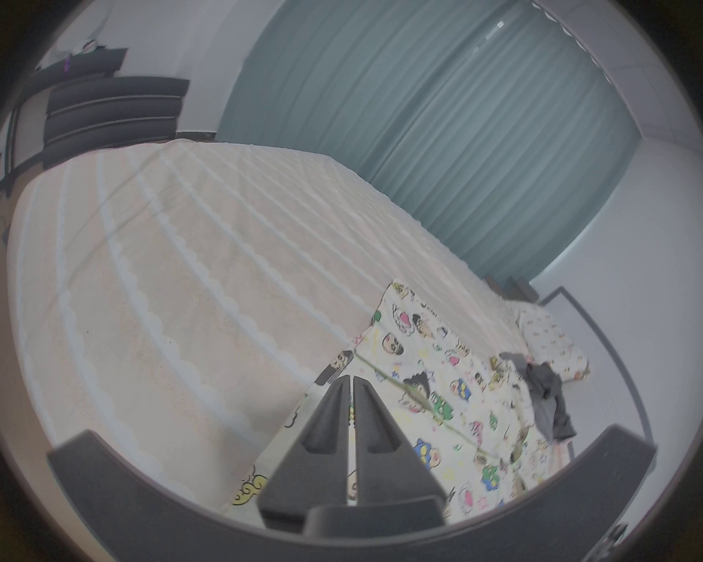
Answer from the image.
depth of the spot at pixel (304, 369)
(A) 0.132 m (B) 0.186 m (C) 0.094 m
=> (B) 0.186 m
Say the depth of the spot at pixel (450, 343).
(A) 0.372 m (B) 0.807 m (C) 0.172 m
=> (A) 0.372 m
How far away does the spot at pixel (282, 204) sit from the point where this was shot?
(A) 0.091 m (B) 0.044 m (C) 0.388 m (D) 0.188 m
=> (C) 0.388 m
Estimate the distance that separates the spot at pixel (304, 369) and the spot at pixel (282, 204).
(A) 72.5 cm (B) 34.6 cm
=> (B) 34.6 cm
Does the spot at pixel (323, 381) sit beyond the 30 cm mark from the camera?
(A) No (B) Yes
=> (A) No
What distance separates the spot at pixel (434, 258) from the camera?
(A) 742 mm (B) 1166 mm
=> (A) 742 mm
